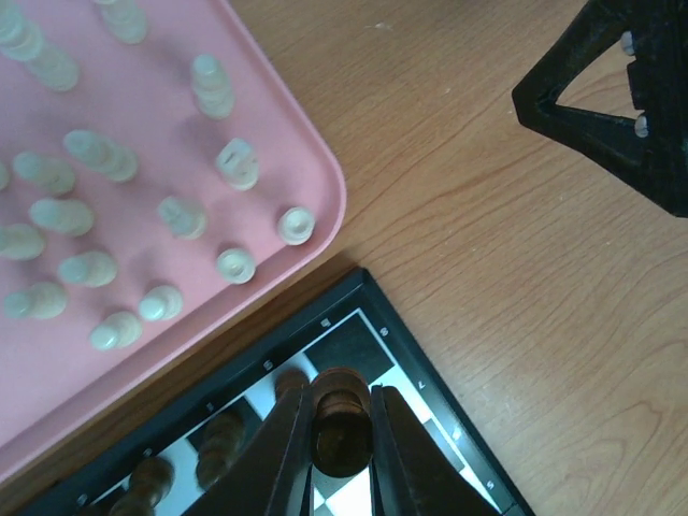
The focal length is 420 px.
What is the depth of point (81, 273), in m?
0.17
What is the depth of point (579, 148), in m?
0.14
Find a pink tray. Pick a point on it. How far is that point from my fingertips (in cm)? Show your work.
Where the fingertips would meet: pixel (343, 411), depth ≈ 9.5 cm
Pink tray: pixel (132, 96), depth ≈ 19.2 cm
Ahead = object depth - fingertip depth = 19.2 - 9.5 = 9.7 cm
Right of the fingertips ≈ -9.6 cm
Down from the fingertips ≈ -11.0 cm
Straight-line distance = √(ahead² + right² + down²) = √(9.7² + (-9.6)² + (-11.0)²) = 17.5 cm
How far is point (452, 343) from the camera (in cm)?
22.0
